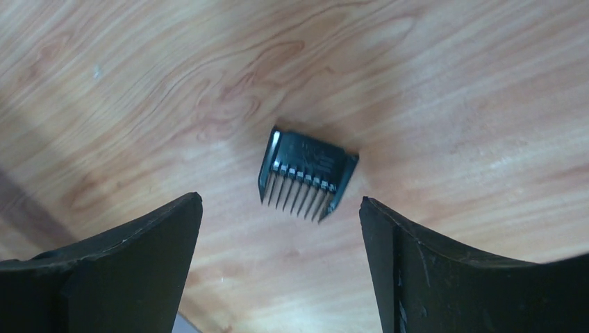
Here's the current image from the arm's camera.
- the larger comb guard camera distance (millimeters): 161
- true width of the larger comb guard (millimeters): 47
